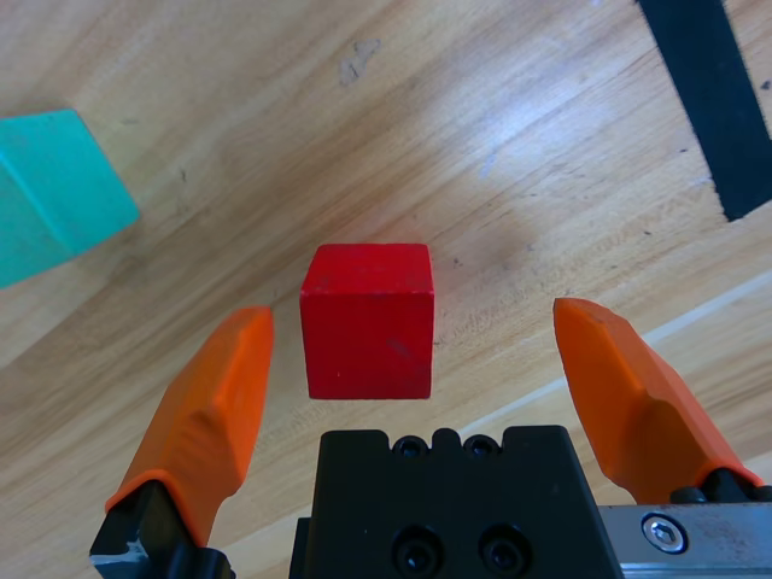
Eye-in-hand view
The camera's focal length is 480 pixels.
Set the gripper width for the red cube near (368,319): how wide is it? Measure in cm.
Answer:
3.9 centimeters.
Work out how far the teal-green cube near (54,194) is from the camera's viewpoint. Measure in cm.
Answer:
13.6 centimeters.
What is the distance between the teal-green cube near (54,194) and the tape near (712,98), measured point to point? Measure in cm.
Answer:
20.2 centimeters.
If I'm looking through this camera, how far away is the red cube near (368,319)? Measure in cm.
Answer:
14.1 centimeters.
